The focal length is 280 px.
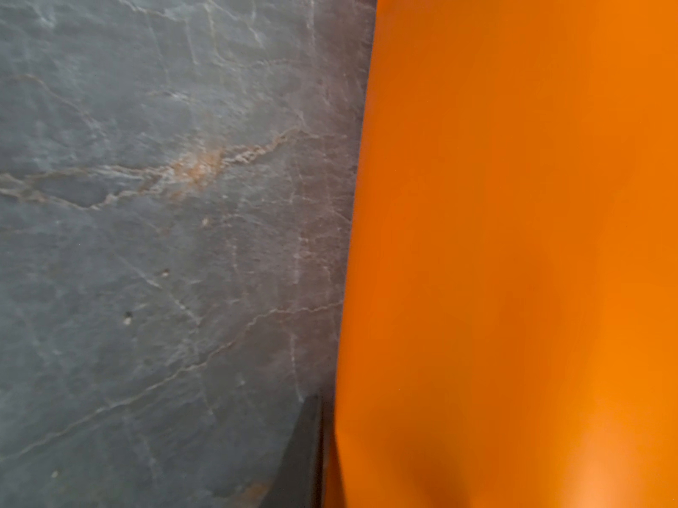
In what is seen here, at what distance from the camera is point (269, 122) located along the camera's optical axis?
0.320 ft

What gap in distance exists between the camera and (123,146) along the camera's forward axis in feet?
0.268

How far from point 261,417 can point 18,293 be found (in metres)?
0.074

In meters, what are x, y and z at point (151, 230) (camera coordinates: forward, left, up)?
(0.084, 0.056, 0.007)

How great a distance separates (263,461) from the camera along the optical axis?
9.3 centimetres

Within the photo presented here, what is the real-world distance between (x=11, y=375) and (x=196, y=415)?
1.85 inches

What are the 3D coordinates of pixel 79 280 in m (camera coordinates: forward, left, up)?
(0.077, 0.072, -0.007)

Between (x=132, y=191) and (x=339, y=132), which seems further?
(x=339, y=132)

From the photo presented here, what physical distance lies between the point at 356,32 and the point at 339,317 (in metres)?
0.103

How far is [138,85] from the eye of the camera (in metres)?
0.083

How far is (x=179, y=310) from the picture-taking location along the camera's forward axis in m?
0.086

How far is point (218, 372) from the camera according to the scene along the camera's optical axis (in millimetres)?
89

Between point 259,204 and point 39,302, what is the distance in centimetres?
6.4

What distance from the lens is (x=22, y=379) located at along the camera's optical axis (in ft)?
0.236

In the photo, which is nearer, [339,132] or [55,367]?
[55,367]

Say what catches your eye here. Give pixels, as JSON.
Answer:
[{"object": "paper", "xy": [533, 263]}]

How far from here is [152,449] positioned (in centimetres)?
8.2
